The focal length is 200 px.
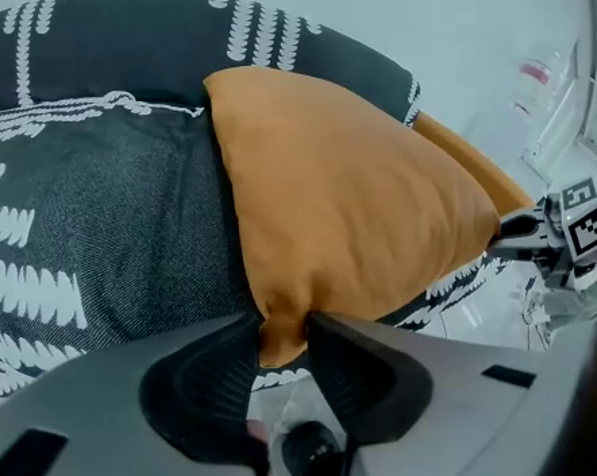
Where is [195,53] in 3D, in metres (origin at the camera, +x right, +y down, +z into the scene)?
(-0.239, -0.434, 0.332)

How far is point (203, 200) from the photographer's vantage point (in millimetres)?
217

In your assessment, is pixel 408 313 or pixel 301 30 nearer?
pixel 408 313

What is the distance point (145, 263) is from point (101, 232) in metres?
0.054

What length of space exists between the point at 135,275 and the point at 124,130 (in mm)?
256

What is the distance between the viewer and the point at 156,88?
346 millimetres

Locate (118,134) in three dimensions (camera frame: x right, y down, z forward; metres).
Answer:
(-0.271, -0.151, 0.217)

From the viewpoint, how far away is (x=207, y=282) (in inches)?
6.64

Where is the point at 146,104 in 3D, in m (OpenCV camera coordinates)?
(-0.334, -0.290, 0.323)

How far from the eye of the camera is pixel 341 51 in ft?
1.493

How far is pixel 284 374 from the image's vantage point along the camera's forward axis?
219mm

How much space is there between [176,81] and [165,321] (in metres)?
0.529

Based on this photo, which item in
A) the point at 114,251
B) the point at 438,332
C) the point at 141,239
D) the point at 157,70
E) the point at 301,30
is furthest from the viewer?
the point at 438,332

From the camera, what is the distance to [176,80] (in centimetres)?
35.4

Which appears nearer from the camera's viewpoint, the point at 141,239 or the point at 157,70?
the point at 141,239

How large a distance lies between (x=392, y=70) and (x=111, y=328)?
3.008 ft

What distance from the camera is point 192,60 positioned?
34.0 cm

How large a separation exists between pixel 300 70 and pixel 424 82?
0.629 meters

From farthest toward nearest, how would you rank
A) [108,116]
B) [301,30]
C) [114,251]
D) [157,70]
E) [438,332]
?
[438,332]
[301,30]
[157,70]
[108,116]
[114,251]

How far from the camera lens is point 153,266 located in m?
0.154

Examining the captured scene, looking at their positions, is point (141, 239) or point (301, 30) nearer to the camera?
point (141, 239)

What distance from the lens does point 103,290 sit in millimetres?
120

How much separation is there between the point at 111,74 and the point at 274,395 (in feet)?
2.887
